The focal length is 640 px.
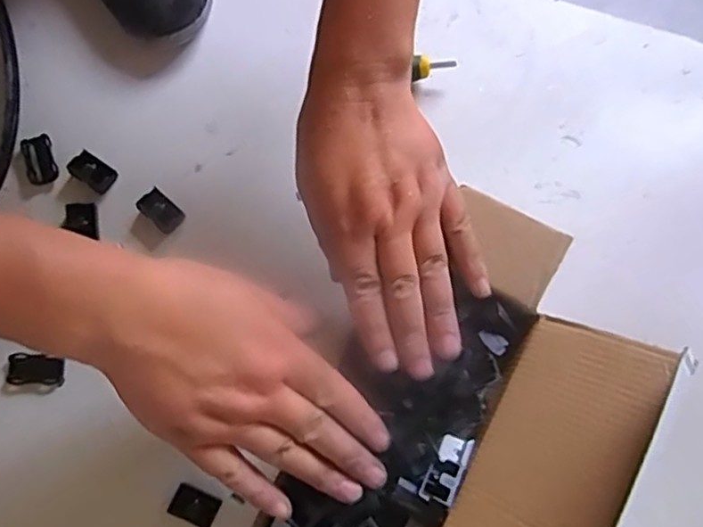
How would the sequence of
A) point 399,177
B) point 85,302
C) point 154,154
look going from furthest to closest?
1. point 154,154
2. point 399,177
3. point 85,302

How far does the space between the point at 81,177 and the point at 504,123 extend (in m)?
0.298

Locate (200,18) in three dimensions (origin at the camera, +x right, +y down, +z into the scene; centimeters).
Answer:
(-10.7, -17.3, 45.0)

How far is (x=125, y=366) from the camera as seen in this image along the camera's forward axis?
29.8 centimetres

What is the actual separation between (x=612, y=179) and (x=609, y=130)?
0.036 m

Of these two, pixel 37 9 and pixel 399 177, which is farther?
pixel 37 9

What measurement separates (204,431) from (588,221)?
29.4 centimetres

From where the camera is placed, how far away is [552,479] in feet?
1.103

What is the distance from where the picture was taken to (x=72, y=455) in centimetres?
40.3

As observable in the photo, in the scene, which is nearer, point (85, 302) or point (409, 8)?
point (85, 302)

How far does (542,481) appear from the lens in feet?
1.114

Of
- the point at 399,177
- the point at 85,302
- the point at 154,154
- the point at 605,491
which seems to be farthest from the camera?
the point at 154,154

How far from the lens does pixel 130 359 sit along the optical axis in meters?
0.296

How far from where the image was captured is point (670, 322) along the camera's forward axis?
0.428 m

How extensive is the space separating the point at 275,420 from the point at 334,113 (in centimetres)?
16.5

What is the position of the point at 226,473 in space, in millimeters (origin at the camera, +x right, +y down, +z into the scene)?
(-65, 109, 333)

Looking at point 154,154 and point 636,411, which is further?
point 154,154

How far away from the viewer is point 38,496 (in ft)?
1.291

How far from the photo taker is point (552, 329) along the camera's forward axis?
37.5 cm

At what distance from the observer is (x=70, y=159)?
436 mm

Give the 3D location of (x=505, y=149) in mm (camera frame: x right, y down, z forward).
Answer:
(110, -82, 457)

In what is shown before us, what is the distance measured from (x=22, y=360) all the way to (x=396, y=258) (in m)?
0.248

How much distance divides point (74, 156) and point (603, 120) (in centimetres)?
37.2
